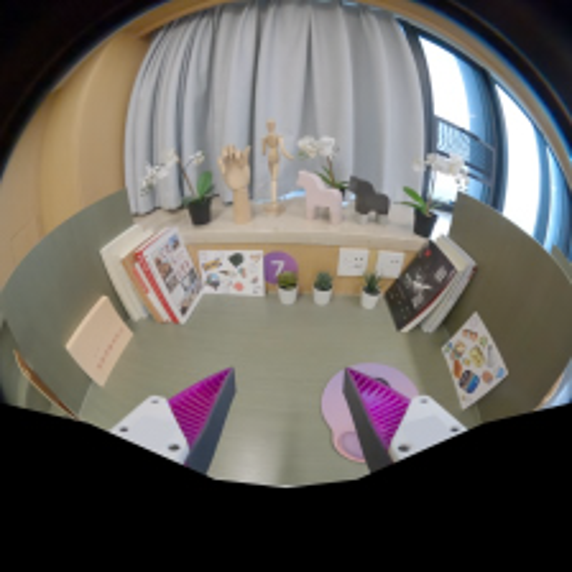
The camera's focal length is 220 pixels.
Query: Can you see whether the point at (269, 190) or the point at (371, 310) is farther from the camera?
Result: the point at (269, 190)
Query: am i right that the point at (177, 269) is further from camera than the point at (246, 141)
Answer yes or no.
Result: no
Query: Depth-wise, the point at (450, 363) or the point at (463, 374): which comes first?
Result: the point at (463, 374)
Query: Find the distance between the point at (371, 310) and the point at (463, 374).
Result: 355mm
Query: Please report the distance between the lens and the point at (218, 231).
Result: 637mm
